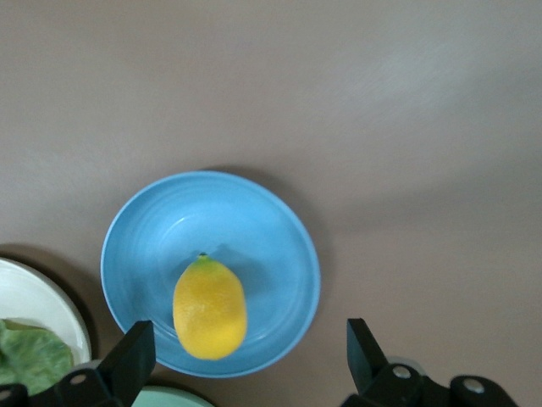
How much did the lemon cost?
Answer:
Can't tell from the photo
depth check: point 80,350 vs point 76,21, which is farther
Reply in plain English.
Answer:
I think point 80,350.
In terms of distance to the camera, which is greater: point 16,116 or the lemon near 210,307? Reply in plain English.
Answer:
The farther one is point 16,116.
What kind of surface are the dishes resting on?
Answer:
They are on a plain, smooth, greyish-beige surface.
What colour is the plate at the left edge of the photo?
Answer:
White
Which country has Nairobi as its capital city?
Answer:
Nairobi is the capital of Kenya.
